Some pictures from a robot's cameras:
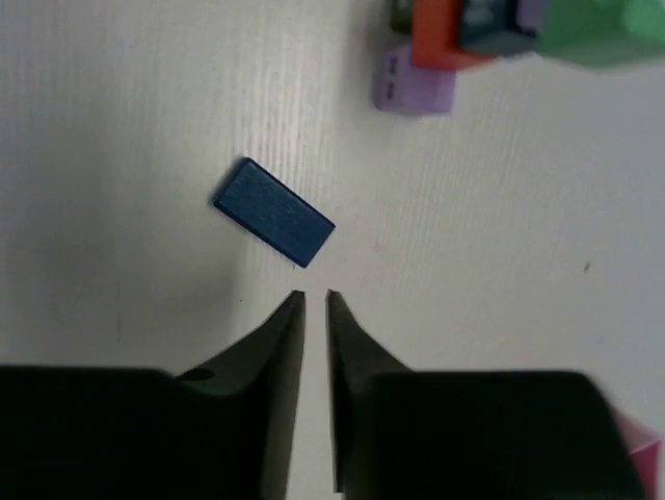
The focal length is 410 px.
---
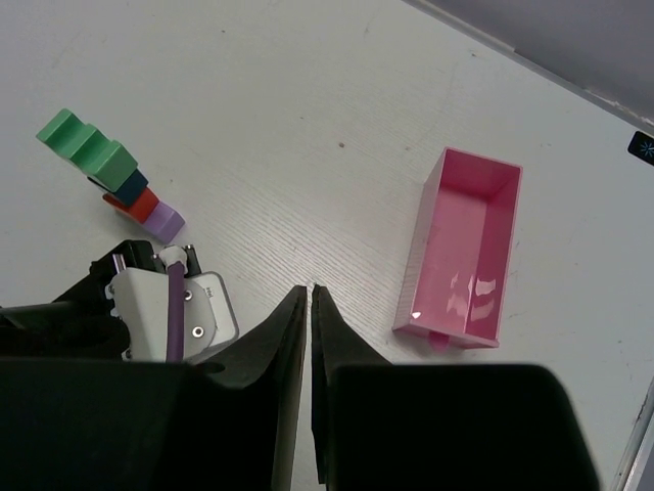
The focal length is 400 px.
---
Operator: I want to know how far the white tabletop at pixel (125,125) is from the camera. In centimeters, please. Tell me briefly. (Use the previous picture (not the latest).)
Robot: Somewhere near 19cm.
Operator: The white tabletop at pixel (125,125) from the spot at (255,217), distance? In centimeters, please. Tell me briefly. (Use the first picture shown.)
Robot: Estimated: 7cm.
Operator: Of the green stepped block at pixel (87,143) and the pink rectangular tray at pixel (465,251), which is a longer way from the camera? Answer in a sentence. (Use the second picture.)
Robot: It would be the pink rectangular tray.
